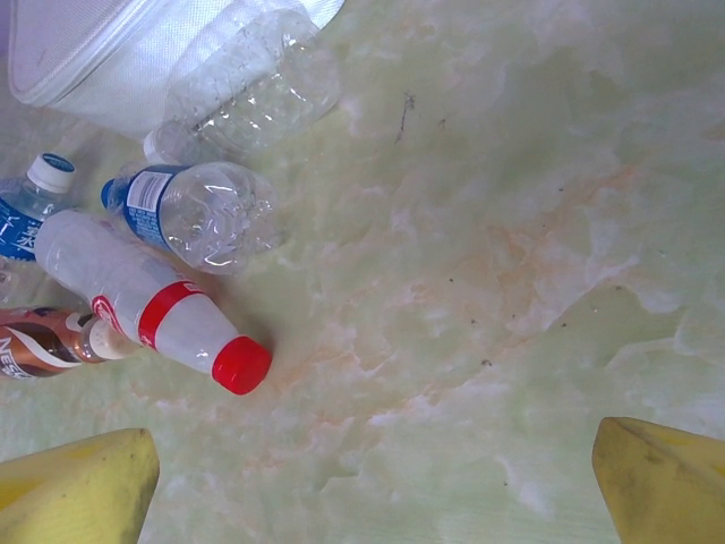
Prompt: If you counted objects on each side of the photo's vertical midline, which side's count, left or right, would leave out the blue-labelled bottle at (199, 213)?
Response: right

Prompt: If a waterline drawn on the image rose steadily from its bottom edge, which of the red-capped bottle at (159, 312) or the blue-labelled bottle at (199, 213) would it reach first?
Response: the red-capped bottle

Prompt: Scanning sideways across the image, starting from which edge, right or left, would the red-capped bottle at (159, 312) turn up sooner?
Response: left

